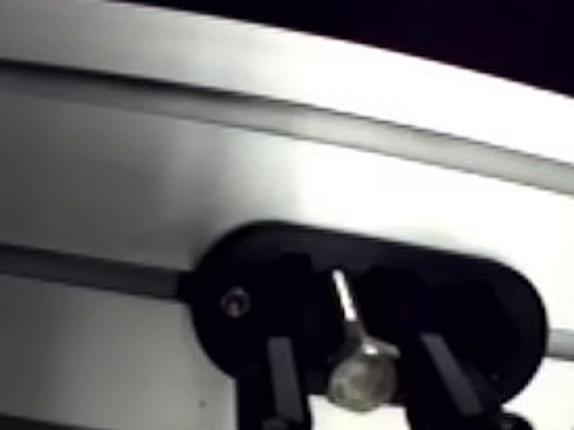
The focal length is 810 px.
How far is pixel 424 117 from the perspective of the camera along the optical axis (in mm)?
222

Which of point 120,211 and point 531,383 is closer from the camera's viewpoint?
point 120,211

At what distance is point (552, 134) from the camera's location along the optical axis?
0.228m

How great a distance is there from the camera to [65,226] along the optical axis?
8.31 inches

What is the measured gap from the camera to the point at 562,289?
0.234 meters

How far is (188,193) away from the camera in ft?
0.705

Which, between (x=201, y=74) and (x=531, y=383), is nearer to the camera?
(x=201, y=74)

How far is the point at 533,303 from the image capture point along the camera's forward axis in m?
0.220

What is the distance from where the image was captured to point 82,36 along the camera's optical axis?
0.675 feet

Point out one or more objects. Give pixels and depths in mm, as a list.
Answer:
- silver bolt (353, 362): 173 mm
- black oval holder (485, 320): 208 mm
- small screw (234, 303): 211 mm

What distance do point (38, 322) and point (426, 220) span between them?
11.2cm

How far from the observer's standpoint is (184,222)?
0.216 metres

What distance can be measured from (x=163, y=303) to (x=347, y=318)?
55mm

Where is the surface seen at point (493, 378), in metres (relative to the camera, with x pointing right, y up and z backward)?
(0.058, -0.044, -0.214)

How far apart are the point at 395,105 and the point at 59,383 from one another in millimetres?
122

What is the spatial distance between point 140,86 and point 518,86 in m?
0.107

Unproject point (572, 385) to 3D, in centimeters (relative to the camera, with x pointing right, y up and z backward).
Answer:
(9.1, -5.2, -23.9)
